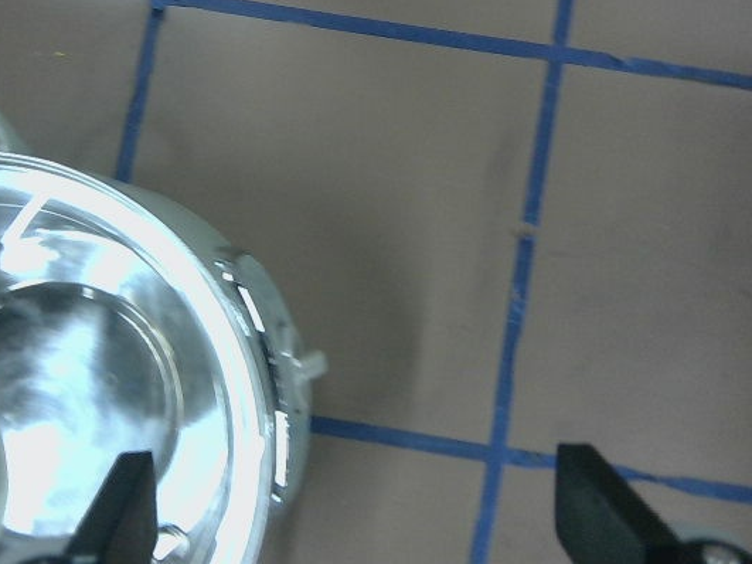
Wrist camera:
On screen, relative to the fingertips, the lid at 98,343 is higher.
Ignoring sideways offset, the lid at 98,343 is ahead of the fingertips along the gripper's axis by 7.1 inches.
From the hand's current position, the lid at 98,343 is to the left.
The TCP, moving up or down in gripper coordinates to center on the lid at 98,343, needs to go 0.8 inches down.
